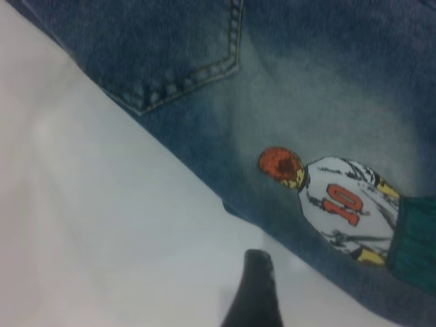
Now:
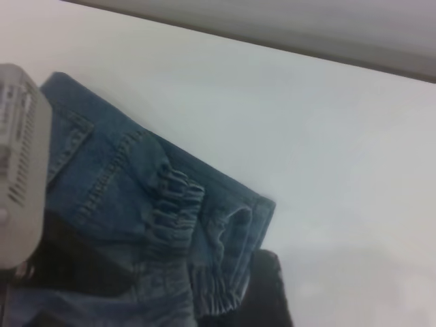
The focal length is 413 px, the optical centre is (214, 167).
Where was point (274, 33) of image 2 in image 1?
out of view
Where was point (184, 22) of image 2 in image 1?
out of view
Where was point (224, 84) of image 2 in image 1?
out of view
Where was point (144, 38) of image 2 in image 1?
out of view
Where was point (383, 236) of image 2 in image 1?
out of view
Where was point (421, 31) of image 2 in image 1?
out of view
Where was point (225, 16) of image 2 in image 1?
out of view
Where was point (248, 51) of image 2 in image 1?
out of view
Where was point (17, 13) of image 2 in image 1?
out of view
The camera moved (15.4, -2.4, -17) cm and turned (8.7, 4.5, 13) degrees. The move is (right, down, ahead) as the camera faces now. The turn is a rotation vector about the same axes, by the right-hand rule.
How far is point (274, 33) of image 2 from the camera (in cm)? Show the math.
In image 1: out of view, so can't triangulate
Depth by eye ≈ 52.1 cm
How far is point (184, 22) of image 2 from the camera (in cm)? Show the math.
In image 1: out of view, so can't triangulate
Depth by eye ≈ 54.1 cm
